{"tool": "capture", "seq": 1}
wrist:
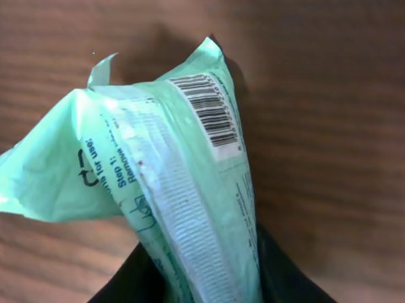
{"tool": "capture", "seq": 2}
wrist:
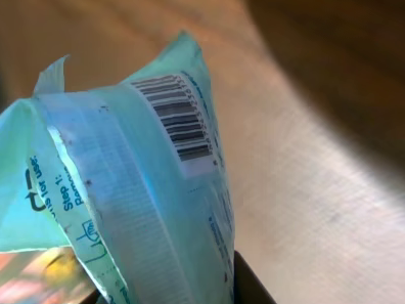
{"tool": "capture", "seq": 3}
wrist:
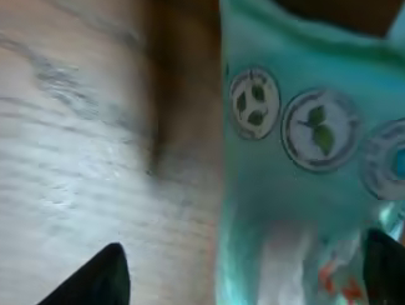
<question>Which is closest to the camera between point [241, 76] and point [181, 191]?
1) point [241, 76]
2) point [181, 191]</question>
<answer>1</answer>
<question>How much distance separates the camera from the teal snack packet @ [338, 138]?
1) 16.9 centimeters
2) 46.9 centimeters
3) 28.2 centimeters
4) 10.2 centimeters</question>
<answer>4</answer>
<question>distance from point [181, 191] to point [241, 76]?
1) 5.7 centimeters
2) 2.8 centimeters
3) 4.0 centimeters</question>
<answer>3</answer>
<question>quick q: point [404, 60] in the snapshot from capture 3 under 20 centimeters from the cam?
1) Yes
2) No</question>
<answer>1</answer>
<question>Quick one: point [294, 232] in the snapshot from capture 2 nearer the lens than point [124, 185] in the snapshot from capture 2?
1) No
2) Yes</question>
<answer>1</answer>
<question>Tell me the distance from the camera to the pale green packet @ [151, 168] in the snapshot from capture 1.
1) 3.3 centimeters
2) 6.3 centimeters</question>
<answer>2</answer>
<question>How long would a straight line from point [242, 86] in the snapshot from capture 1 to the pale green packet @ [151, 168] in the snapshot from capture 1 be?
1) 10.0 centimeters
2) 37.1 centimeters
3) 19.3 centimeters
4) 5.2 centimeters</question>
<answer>4</answer>
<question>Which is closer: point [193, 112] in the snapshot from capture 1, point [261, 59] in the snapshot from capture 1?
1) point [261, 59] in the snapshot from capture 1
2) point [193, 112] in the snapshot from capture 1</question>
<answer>2</answer>
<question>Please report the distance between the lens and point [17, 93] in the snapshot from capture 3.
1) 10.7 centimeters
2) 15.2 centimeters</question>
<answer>1</answer>
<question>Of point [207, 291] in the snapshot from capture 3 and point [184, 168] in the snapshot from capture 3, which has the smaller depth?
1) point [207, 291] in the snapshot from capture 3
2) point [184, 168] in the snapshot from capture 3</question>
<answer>2</answer>
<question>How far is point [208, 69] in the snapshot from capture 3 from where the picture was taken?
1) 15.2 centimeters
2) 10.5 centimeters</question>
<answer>2</answer>
